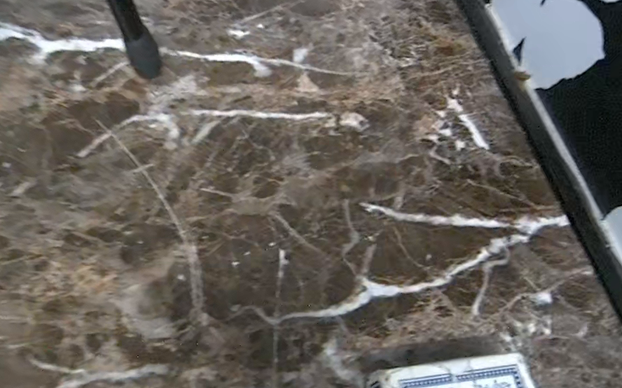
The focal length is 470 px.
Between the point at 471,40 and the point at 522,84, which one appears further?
the point at 522,84

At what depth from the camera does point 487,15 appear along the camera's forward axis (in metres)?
0.475

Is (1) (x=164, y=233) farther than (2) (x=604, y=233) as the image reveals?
No

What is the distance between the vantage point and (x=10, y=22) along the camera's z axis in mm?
284

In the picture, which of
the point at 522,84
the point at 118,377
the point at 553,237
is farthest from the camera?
the point at 522,84

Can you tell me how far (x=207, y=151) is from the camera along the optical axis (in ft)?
0.887

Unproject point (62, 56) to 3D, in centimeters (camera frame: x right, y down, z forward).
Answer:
(-15.3, -7.9, 28.1)

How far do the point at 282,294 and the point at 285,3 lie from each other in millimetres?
206

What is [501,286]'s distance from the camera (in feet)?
0.894

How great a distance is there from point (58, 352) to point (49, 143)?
113mm

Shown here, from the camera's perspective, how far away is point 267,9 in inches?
13.66

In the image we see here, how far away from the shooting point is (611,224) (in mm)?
372

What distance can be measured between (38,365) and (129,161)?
113mm

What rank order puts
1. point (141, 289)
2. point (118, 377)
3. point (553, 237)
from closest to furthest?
1. point (118, 377)
2. point (141, 289)
3. point (553, 237)

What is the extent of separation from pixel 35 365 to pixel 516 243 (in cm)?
26.1

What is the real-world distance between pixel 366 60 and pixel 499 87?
9.1cm

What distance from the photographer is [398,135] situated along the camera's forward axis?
1.031 feet

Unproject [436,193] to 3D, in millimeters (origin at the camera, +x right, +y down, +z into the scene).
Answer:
(70, 2, 297)

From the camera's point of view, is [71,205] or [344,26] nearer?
[71,205]

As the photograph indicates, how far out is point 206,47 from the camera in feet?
1.029

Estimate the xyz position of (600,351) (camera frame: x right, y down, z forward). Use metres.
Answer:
(0.145, 0.078, 0.265)

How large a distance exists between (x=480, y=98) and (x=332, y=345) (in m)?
0.198

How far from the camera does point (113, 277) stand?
0.707 ft
